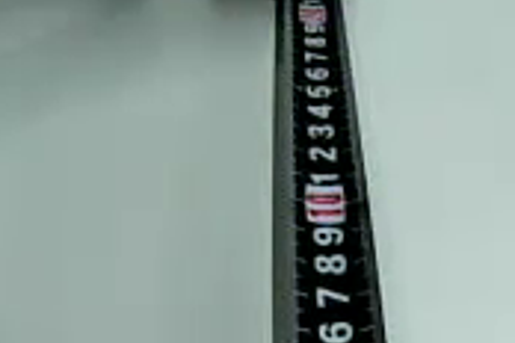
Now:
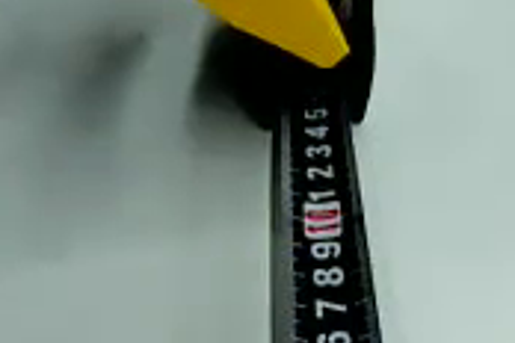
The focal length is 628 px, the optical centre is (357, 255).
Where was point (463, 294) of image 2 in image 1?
[439, 107]
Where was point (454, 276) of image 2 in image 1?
[431, 96]
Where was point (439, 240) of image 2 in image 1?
[419, 73]
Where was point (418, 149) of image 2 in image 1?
[402, 14]
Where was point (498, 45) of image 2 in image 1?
out of view
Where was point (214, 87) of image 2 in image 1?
out of view
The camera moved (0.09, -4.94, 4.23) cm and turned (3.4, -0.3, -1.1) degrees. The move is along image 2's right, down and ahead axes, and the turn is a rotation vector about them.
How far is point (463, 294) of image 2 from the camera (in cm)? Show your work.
In image 1: (439, 107)
Lens distortion: small
Without the rotation = (439, 107) rotated by (-3.4, 0.3, 1.1) degrees = (444, 147)
Shift in y = 147 − 294 = -147 px
Pixels from centre = 147 − 255 = -108 px
Depth = (focal length × move down − pixels from centre × move ahead) / shift = (628 × (-4.94) − (-108) × 4.23) / (-147) = (-3102.32 − (-456.84)) / (-147) = -2645.48 / (-147) = 18.0 cm
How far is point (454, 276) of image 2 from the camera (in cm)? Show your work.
In image 1: (431, 96)
Lens distortion: small
Without the rotation = (431, 96) rotated by (-3.4, 0.3, 1.1) degrees = (436, 136)
Shift in y = 136 − 276 = -140 px
Pixels from centre = 136 − 255 = -119 px
Depth = (focal length × move down − pixels from centre × move ahead) / shift = (628 × (-4.94) − (-119) × 4.23) / (-140) = (-3102.32 − (-503.37)) / (-140) = -2598.95 / (-140) = 18.6 cm
